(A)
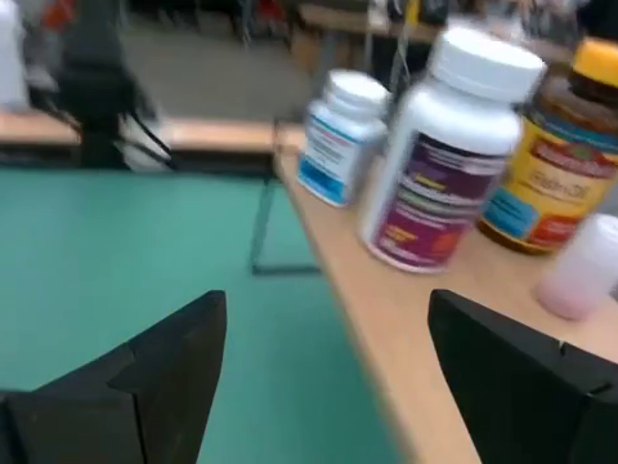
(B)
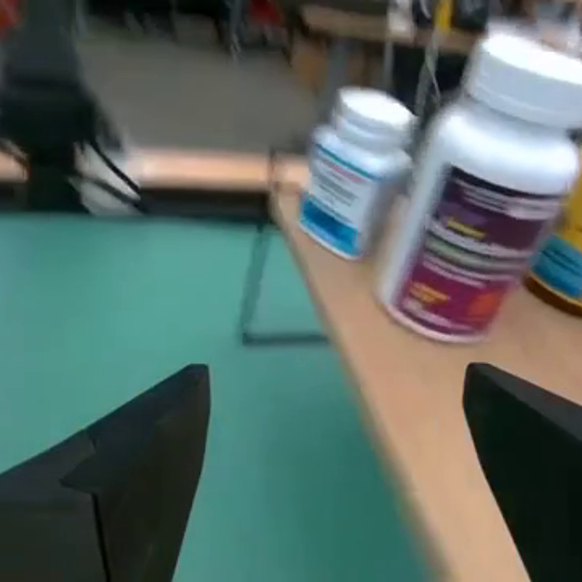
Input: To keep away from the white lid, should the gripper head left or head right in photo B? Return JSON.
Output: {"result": "left"}
